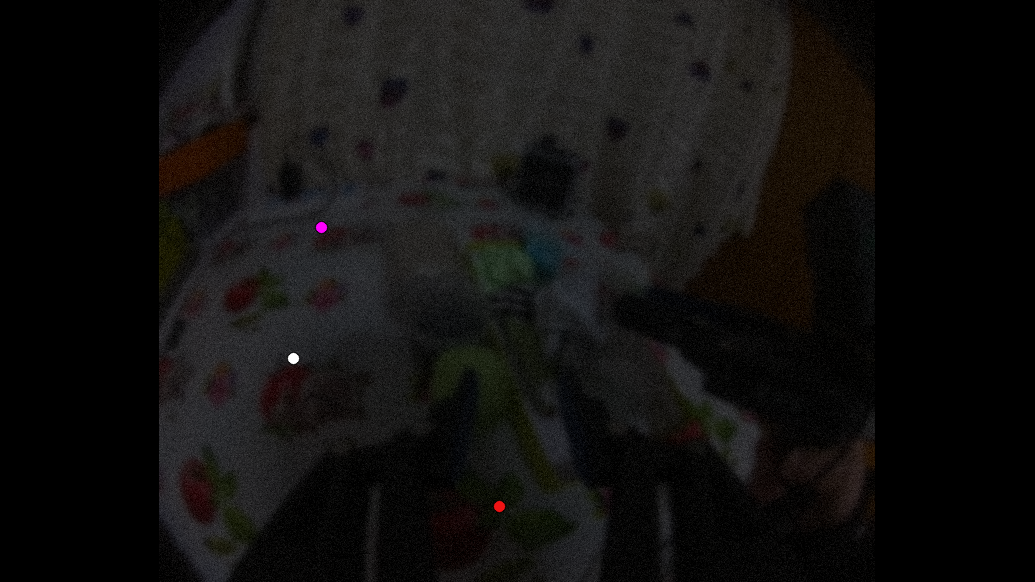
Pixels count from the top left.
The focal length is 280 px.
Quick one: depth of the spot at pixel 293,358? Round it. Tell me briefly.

Roughly 0.18 m from the viewpoint.

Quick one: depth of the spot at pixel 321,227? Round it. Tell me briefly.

About 0.32 m from the camera.

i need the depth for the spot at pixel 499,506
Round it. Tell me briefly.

Approximately 0.15 m.

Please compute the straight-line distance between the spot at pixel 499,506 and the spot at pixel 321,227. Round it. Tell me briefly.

Straight line: 0.41 m.

